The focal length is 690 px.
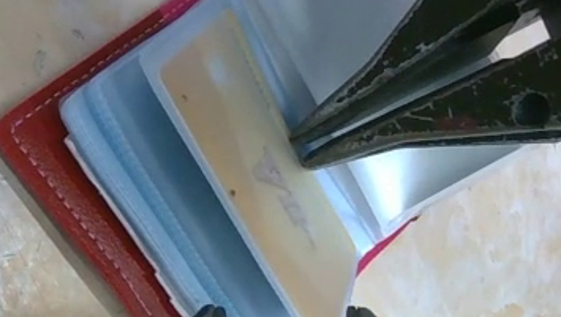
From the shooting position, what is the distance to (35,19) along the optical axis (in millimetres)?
160

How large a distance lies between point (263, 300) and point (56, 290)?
54 millimetres

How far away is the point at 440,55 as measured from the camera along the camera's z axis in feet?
0.537

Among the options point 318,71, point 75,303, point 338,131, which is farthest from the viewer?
point 318,71

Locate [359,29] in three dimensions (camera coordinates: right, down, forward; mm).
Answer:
(25, -40, 222)

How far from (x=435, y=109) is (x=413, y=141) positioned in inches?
0.48

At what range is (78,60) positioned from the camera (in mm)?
166

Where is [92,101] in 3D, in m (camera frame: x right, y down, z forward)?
(-0.042, -0.012, 0.153)

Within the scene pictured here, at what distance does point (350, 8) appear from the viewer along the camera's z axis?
0.727 ft

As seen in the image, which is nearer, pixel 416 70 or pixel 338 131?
pixel 416 70

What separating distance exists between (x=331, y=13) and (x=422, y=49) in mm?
61

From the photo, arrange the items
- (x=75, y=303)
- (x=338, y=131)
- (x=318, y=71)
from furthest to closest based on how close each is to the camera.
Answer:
(x=318, y=71), (x=338, y=131), (x=75, y=303)

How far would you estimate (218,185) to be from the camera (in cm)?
15.9

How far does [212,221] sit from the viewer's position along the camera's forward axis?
0.565 feet

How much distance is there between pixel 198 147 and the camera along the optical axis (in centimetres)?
15.6

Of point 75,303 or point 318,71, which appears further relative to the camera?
point 318,71

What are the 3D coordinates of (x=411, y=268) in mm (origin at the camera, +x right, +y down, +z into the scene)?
(49, 41, 250)

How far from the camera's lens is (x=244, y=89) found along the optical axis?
186mm

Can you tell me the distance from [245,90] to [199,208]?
0.037 meters

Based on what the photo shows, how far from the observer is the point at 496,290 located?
0.293 meters

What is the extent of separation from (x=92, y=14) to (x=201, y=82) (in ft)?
0.104

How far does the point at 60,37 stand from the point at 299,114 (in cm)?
7.3
